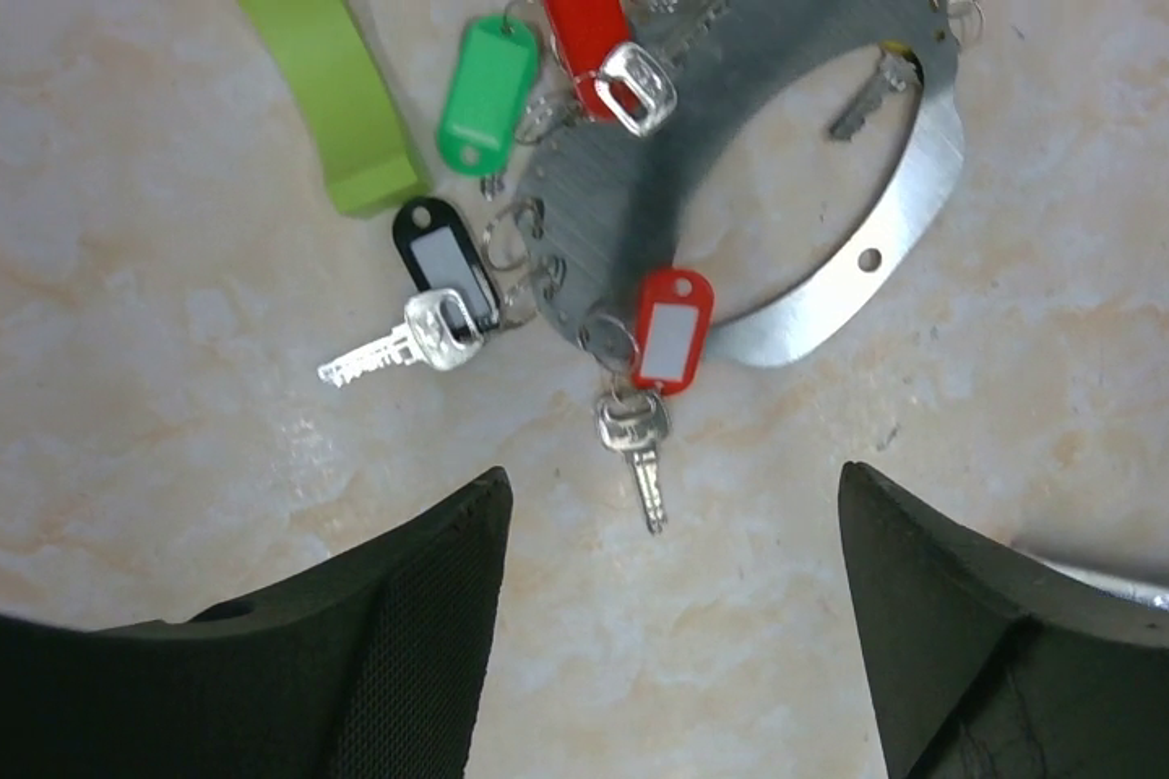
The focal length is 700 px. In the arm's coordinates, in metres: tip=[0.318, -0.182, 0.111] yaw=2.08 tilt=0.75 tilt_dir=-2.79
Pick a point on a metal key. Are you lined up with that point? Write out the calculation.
Metal key: pixel (893, 77)
Where the gripper would land if it went straight down: (639, 412)
Error right in the picture: about 0.084 m
Error up in the picture: about 0.112 m
Picture right, in the arm's axes = (cos(yaw), sin(yaw)) = (cos(2.08), sin(2.08)) = (-0.487, 0.873)
Picture up, in the arm's axes = (-sin(yaw), cos(yaw)) = (-0.873, -0.487)
Move = error right * picture right + error up * picture up = 0.084 * (-0.487, 0.873) + 0.112 * (-0.873, -0.487) = (-0.139, 0.019) m
Target = tip + move = (0.318, -0.182) + (-0.139, 0.019) = (0.179, -0.163) m
Distance to move = sqrt((-0.139)^2 + 0.019^2) = 0.140 m
Lined up (within 0.02 m)? 0.140 >= 0.02, so no
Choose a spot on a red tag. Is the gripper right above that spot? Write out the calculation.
Red tag: pixel (674, 296)
Where the gripper would land if it went straight down: (639, 412)
Error right in the picture: about 0.009 m
Error up in the picture: about 0.040 m
Picture right, in the arm's axes = (cos(yaw), sin(yaw)) = (cos(2.08), sin(2.08)) = (-0.487, 0.873)
Picture up, in the arm's axes = (-sin(yaw), cos(yaw)) = (-0.873, -0.487)
Move = error right * picture right + error up * picture up = 0.009 * (-0.487, 0.873) + 0.040 * (-0.873, -0.487) = (-0.039, -0.012) m
Target = tip + move = (0.318, -0.182) + (-0.039, -0.012) = (0.279, -0.194) m
Distance to move = sqrt((-0.039)^2 + (-0.012)^2) = 0.041 m
Lined up (within 0.02 m)? 0.041 >= 0.02, so no
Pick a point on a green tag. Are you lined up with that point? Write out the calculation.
Green tag: pixel (497, 64)
Where the gripper would land if it went straight down: (639, 412)
Error right in the picture: about -0.043 m
Error up in the picture: about 0.109 m
Picture right, in the arm's axes = (cos(yaw), sin(yaw)) = (cos(2.08), sin(2.08)) = (-0.487, 0.873)
Picture up, in the arm's axes = (-sin(yaw), cos(yaw)) = (-0.873, -0.487)
Move = error right * picture right + error up * picture up = -0.043 * (-0.487, 0.873) + 0.109 * (-0.873, -0.487) = (-0.074, -0.091) m
Target = tip + move = (0.318, -0.182) + (-0.074, -0.091) = (0.244, -0.273) m
Distance to move = sqrt((-0.074)^2 + (-0.091)^2) = 0.117 m
Lined up (within 0.02 m)? 0.117 >= 0.02, so no
